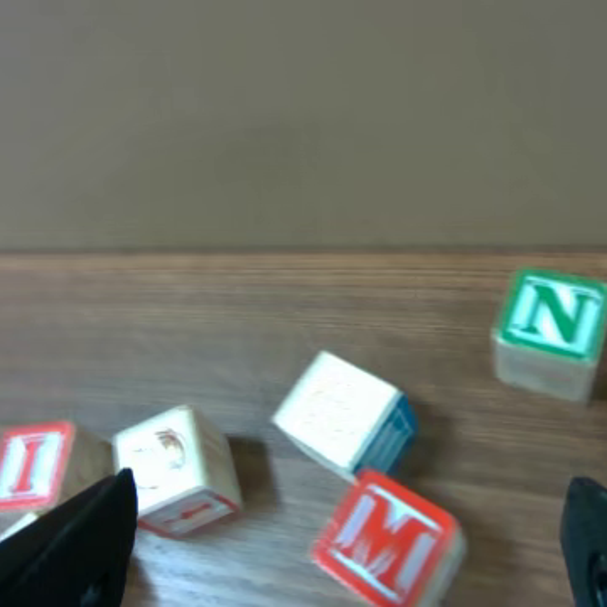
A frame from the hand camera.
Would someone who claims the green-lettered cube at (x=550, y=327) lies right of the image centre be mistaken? no
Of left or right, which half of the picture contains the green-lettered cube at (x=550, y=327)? right
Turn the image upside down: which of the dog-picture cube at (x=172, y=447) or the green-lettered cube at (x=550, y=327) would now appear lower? the green-lettered cube
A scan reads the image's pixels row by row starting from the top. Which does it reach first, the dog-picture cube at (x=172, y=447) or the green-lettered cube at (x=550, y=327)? the green-lettered cube
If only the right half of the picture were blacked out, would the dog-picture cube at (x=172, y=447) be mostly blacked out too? no
